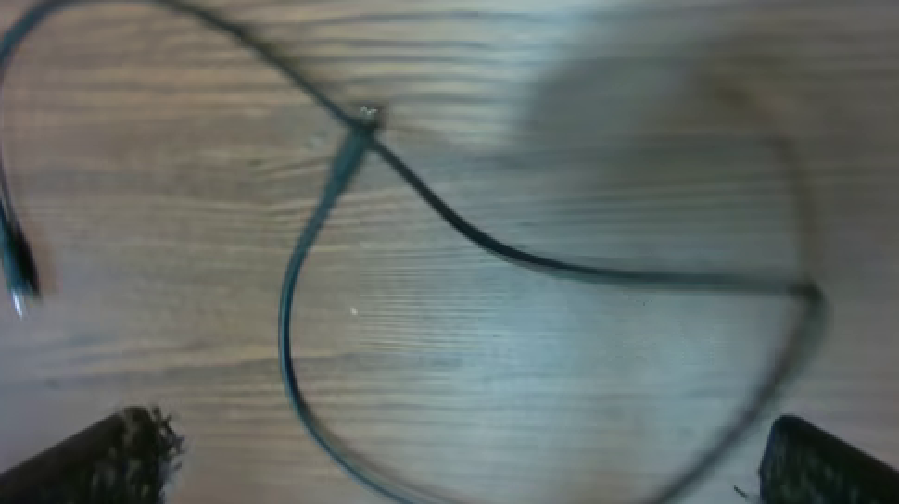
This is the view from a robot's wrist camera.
Q: lateral offset of the black plug located at (15, 251) from the gripper fingers? Reply in plain English.
A: It's 23.3 cm to the left.
Q: Suppose you drive the end effector forward by 8.3 cm. Would you still come up short of the black plug located at (15, 251)?
A: Yes
